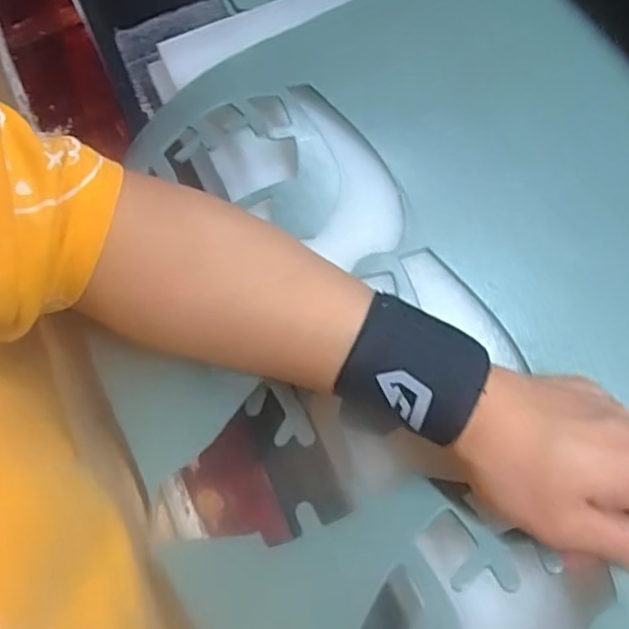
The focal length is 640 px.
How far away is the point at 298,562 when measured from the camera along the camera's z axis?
0.923ft

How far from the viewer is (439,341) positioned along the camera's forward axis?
0.272 m

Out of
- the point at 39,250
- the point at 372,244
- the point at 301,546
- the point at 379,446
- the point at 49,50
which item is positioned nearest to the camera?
the point at 39,250

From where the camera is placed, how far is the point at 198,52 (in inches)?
16.40

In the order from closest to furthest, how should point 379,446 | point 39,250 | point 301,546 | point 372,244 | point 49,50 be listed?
point 39,250
point 301,546
point 379,446
point 372,244
point 49,50

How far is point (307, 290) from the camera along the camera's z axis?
26.3cm

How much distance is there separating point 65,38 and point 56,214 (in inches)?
11.58

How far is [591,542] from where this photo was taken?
25.9 centimetres

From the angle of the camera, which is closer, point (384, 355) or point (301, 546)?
point (384, 355)

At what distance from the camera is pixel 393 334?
264mm

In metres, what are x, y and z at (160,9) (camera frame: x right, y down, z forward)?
(-0.121, -0.238, 0.473)

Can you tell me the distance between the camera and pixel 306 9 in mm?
421

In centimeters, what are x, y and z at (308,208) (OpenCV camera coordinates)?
(-0.4, -6.2, 36.2)

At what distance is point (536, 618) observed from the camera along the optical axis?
0.961 feet

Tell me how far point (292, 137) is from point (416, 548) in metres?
0.227

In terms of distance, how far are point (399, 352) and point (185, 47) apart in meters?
0.283

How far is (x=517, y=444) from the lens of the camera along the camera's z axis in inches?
10.01

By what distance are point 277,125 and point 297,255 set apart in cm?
12.8

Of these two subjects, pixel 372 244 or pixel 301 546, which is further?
pixel 372 244

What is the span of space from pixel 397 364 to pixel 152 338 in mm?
105

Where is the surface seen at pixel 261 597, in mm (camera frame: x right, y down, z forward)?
(-22, 116, 276)

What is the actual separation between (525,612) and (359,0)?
1.234ft

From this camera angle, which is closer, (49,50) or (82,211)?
(82,211)
